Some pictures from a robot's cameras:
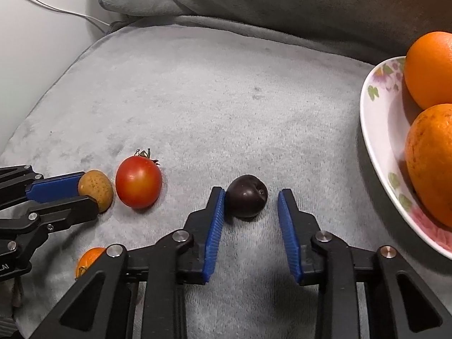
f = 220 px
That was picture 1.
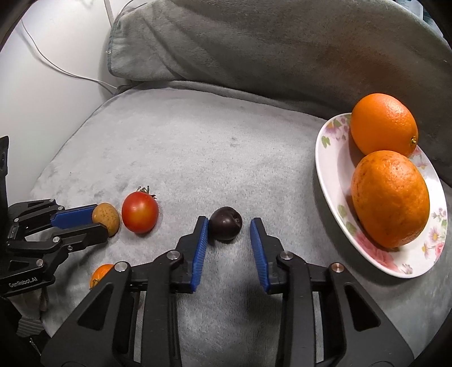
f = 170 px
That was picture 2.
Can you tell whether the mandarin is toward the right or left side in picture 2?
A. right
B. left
A

